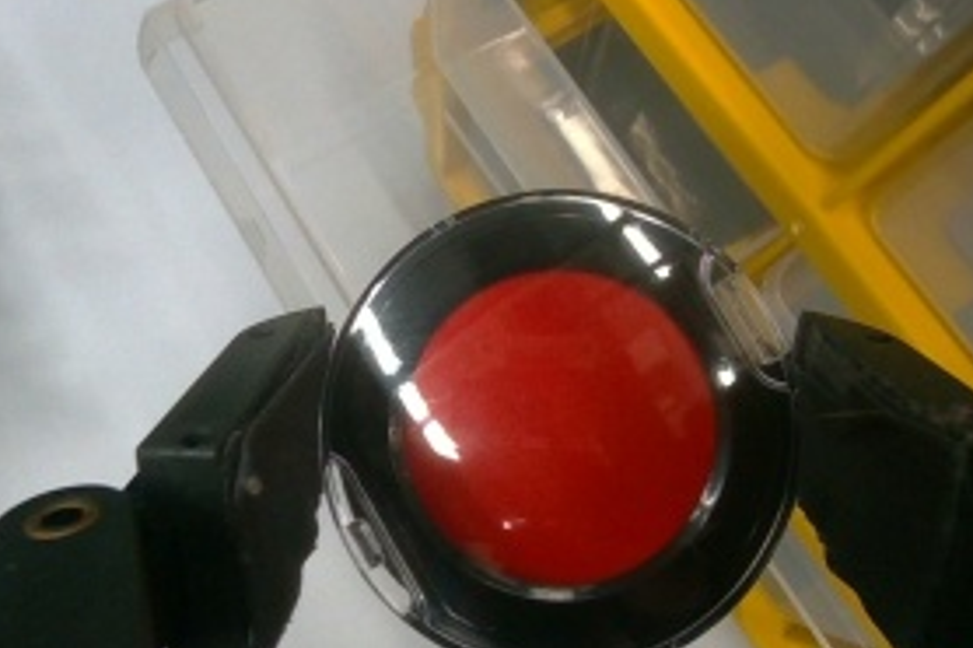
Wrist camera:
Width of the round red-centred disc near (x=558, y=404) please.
3.4 centimeters
